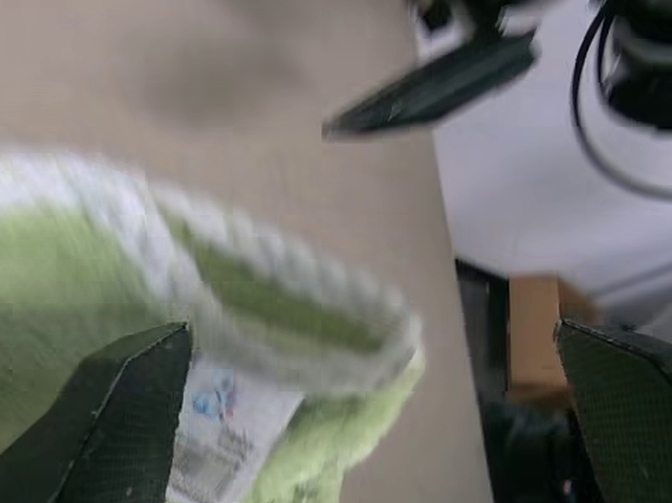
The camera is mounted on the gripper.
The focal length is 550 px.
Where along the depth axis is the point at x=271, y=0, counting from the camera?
approximately 26.7 cm
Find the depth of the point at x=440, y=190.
approximately 30.5 cm
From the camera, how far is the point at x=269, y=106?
approximately 23.6 cm
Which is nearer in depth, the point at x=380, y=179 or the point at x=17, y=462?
the point at x=17, y=462
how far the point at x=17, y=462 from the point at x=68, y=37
approximately 16.3 cm
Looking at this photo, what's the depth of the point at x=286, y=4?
approximately 27.3 cm
